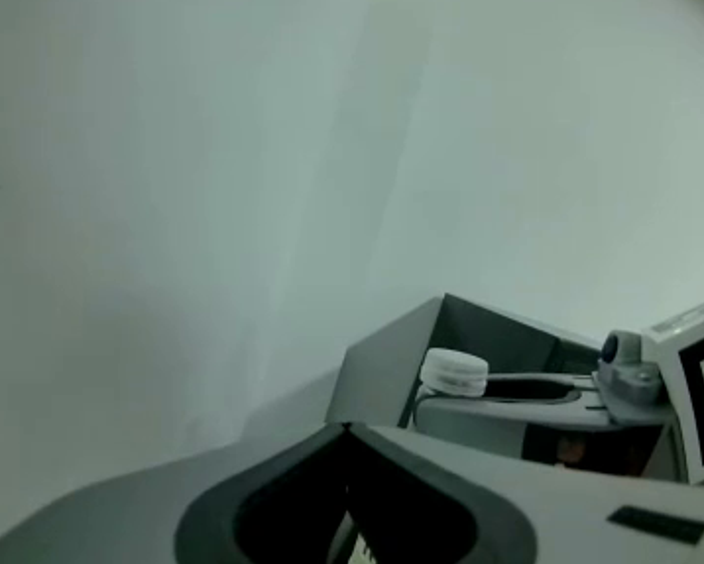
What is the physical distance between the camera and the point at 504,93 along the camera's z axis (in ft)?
1.868

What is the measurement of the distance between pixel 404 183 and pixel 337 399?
49.4cm

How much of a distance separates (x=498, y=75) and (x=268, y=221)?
0.616 metres

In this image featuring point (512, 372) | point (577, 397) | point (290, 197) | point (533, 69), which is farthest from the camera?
point (533, 69)

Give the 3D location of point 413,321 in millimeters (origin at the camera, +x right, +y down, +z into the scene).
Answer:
(133, 84, 625)

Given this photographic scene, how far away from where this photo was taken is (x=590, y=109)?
571mm

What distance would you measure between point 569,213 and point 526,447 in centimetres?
68.3

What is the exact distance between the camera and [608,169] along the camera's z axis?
58.8 cm

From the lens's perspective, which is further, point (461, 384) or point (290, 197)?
point (290, 197)

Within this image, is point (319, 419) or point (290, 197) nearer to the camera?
point (290, 197)

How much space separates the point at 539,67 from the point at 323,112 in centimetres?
56.0

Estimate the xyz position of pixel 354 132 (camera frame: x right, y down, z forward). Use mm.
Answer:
(7, -282, 522)

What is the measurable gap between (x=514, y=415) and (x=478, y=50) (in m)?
0.771

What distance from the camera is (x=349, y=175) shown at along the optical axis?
52.9 cm

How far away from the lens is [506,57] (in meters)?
0.558

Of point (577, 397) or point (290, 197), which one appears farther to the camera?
point (290, 197)

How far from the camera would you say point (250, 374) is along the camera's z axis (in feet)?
1.769

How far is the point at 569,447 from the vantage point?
0.114 meters

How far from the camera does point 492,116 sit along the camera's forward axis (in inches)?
22.67

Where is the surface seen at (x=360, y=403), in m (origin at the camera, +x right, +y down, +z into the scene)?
(0.021, 0.278, 0.646)

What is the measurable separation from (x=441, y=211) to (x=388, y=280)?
18.3 centimetres

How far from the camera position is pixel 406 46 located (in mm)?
509

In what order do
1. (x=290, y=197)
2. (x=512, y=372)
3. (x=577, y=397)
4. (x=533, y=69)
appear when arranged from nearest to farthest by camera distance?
(x=577, y=397) → (x=512, y=372) → (x=290, y=197) → (x=533, y=69)
